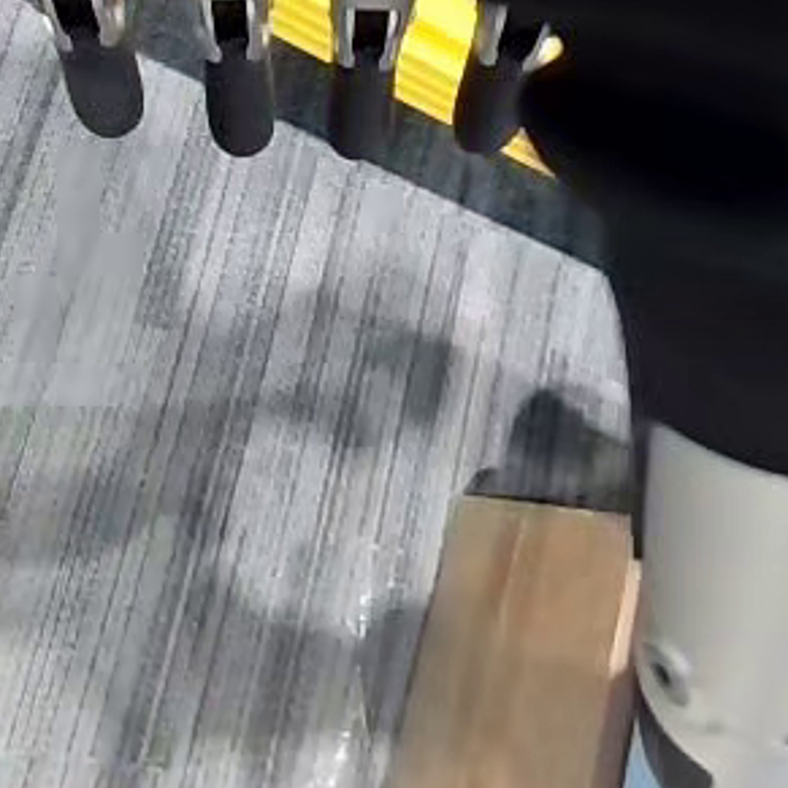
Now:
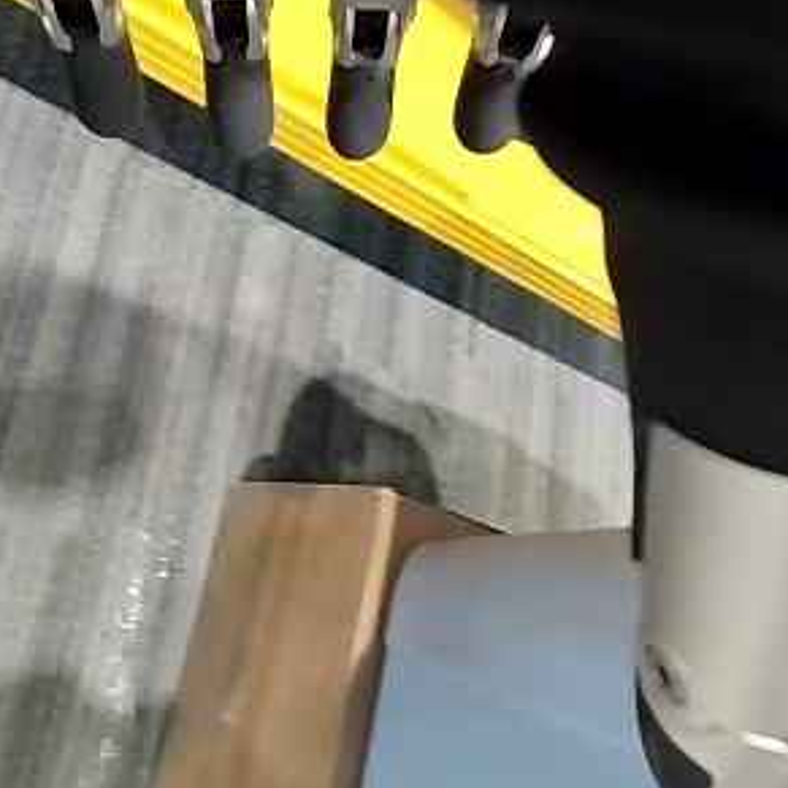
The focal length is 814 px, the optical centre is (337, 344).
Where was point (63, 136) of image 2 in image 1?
[295, 153]
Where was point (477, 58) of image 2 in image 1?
on the gripper
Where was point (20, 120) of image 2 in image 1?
hidden
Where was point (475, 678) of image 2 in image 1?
hidden
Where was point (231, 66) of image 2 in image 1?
on the gripper
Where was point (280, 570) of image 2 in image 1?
[506, 584]
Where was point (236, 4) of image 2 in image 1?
on the gripper
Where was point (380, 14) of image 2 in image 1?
on the gripper
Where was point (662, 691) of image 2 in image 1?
on the gripper
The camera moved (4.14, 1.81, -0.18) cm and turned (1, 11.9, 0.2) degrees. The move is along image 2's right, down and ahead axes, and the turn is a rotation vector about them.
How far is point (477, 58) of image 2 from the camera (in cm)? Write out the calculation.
In image 1: it moves with the camera, so can't triangulate
Depth by eye: about 14.4 cm
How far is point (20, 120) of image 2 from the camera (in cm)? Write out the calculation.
In image 1: hidden, so can't triangulate
Depth by eye: about 57.1 cm
